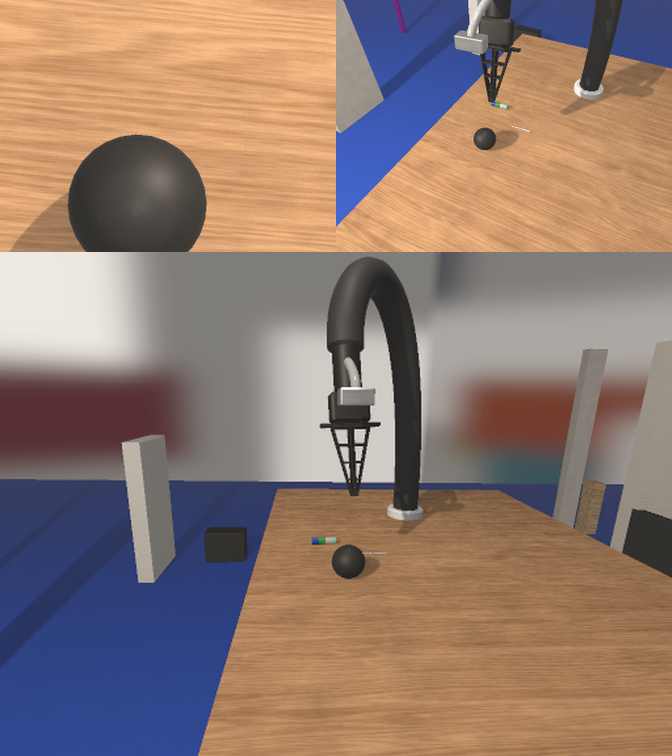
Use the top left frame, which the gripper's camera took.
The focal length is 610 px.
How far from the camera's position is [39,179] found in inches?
10.81

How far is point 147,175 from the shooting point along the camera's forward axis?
224 mm

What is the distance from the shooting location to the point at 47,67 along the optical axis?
0.903 feet

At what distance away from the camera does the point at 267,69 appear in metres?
0.279

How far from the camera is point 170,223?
22.4 centimetres

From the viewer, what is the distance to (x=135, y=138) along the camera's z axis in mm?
239

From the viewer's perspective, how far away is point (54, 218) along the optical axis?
0.274 metres

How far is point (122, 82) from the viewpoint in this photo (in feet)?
0.907
